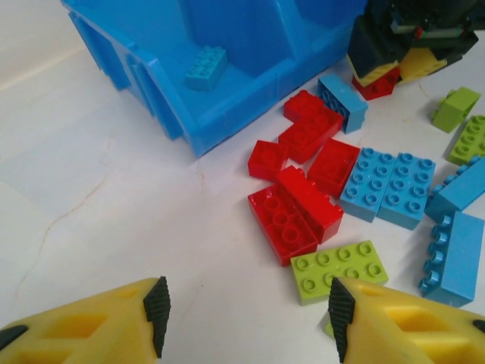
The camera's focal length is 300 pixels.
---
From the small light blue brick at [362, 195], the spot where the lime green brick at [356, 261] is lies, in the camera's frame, 17 mm left, 47 mm down and 32 mm back.
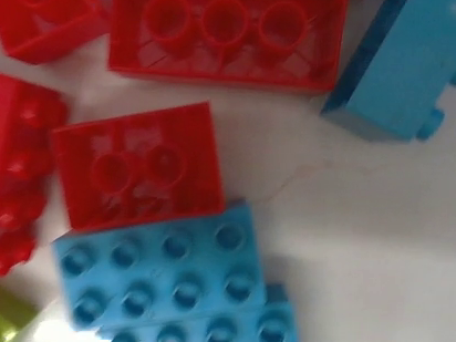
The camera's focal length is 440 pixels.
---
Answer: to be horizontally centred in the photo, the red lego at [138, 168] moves right.
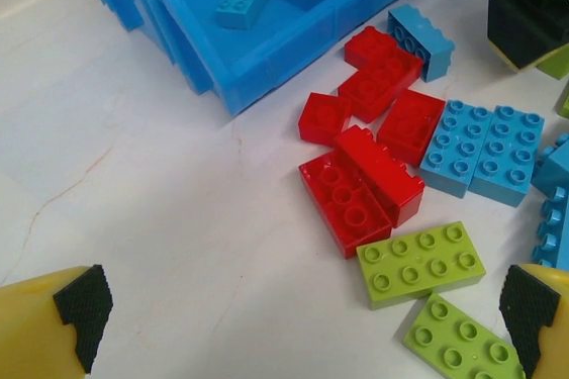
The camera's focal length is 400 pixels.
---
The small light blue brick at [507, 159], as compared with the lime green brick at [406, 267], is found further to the right in the image.
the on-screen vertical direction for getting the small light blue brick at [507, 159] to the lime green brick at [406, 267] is down
